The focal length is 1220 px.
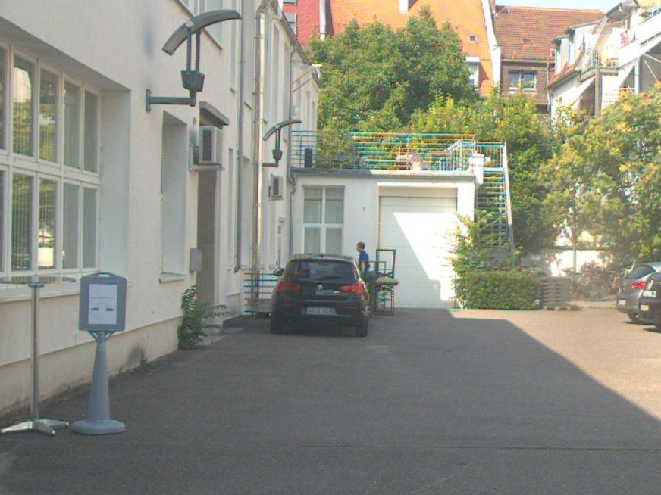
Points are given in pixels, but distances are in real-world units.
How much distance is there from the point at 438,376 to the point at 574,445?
19.4 feet

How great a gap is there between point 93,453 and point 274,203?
2622 centimetres

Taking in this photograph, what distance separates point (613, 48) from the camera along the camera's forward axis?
66356 millimetres

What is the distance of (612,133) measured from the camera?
44064 mm

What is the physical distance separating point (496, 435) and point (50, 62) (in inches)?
227

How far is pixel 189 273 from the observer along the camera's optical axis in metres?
18.4

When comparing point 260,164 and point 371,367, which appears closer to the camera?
point 371,367

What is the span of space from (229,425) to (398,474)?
2.38 metres

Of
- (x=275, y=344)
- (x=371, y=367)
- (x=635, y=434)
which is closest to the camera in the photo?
(x=635, y=434)

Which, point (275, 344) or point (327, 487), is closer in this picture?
point (327, 487)

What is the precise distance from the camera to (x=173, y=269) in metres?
17.9

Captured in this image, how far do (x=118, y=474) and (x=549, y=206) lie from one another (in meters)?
36.7

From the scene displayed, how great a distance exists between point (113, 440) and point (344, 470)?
192 cm

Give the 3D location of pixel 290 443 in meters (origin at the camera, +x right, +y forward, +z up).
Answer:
(-0.29, 9.19, -1.39)

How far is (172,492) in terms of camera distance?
300 inches

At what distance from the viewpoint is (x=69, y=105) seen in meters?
14.4

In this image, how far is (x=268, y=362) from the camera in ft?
53.7

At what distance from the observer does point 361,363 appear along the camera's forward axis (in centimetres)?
1683

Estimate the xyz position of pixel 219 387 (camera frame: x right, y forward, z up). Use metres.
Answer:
(-1.16, 13.13, -1.42)

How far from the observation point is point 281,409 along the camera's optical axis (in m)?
11.2

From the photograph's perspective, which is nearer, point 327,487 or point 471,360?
point 327,487

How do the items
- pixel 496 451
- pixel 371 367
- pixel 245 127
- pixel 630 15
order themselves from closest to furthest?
pixel 496 451 → pixel 371 367 → pixel 245 127 → pixel 630 15

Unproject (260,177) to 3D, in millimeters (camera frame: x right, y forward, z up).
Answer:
(-1658, 29357, 1595)
